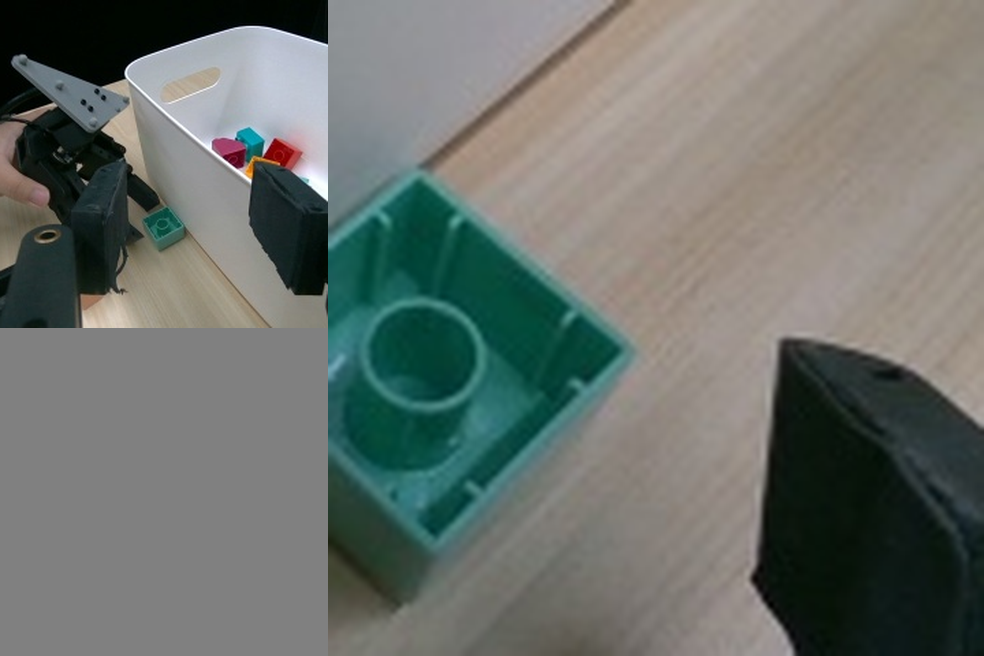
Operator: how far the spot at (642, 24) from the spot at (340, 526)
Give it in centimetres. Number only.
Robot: 9.3
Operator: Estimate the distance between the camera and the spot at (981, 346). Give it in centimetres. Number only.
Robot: 16.3
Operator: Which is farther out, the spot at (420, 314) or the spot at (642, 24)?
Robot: spot at (642, 24)
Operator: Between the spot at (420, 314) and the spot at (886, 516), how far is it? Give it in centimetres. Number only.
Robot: 5.4
